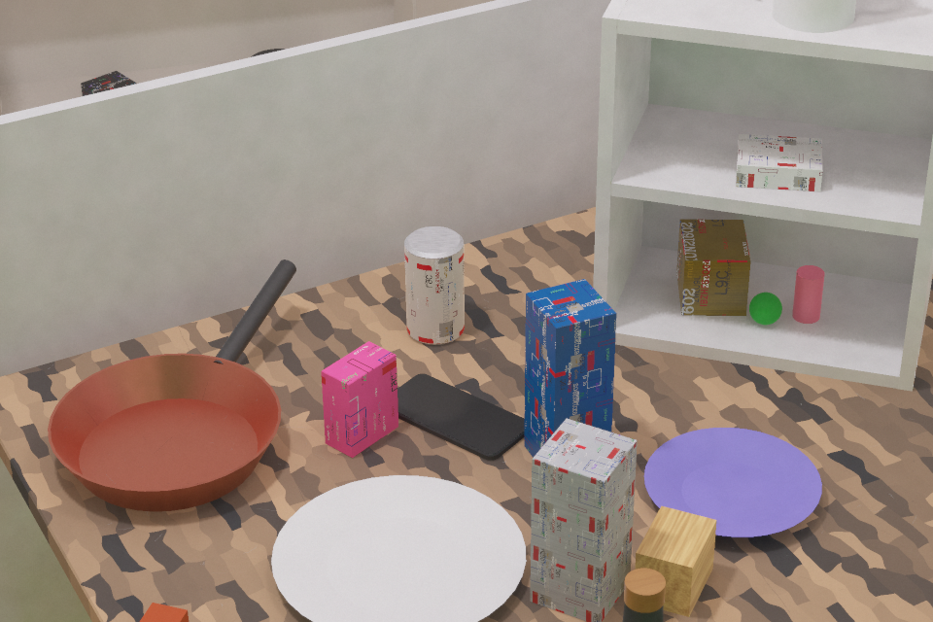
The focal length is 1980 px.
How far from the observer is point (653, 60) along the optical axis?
88.52 inches

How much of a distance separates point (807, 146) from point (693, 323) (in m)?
0.246

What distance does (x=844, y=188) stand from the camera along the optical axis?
2113 millimetres

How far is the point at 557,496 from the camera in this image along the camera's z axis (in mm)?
1790

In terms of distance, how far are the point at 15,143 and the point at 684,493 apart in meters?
0.799

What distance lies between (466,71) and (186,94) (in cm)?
35.4

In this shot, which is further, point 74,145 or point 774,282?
point 774,282

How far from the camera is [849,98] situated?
7.232ft

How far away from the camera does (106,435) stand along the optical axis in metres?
2.094

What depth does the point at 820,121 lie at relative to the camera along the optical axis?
223.0 centimetres

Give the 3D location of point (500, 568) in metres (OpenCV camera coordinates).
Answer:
(0.032, 0.247, 1.900)

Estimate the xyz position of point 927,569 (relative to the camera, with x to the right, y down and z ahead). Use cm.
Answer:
(44.5, 24.9, 191.2)

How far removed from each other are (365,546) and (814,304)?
0.616m

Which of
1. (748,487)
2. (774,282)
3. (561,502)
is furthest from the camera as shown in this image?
(774,282)

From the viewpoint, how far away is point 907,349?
83.90 inches

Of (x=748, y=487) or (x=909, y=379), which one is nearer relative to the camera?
(x=748, y=487)

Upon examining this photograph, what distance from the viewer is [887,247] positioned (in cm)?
229.1
